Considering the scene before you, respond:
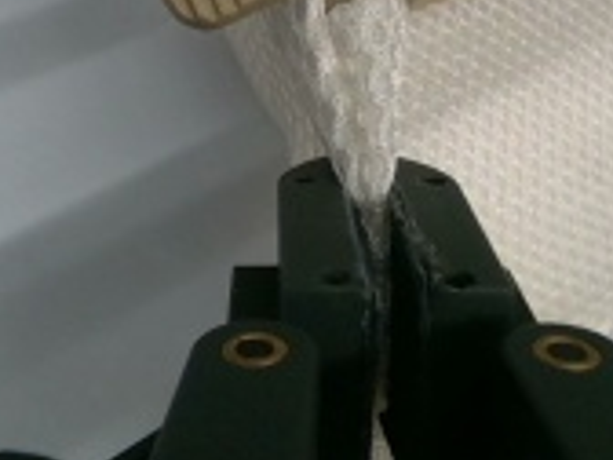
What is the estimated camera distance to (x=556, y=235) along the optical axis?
0.544 ft

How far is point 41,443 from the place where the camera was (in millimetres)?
120

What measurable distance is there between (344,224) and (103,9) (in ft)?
0.242

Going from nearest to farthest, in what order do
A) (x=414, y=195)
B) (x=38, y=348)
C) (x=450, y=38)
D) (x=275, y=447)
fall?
(x=275, y=447)
(x=414, y=195)
(x=38, y=348)
(x=450, y=38)

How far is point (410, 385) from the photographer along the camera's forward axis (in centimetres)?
8.5

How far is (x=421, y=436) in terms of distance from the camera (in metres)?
0.083

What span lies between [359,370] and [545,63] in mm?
117

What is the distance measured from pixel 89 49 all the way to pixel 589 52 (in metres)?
0.111

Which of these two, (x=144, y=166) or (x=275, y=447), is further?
(x=144, y=166)

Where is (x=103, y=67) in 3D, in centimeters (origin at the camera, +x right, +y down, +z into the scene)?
(-3.5, -2.8, 13.6)

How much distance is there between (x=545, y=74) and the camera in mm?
173

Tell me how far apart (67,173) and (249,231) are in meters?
0.033

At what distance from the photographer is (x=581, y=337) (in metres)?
0.075

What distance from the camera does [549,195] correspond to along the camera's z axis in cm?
16.7

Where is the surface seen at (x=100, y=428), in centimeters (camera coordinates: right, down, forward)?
(-3.2, 3.0, 12.3)

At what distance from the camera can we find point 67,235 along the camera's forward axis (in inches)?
5.02

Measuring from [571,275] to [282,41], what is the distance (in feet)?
0.299

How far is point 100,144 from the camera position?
13.3 cm

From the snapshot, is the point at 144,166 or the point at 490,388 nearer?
the point at 490,388

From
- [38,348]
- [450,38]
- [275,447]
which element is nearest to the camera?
[275,447]

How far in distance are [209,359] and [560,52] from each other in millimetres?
134

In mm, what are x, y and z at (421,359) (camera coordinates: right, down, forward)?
(11, 13, 81)

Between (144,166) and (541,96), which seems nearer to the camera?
(144,166)
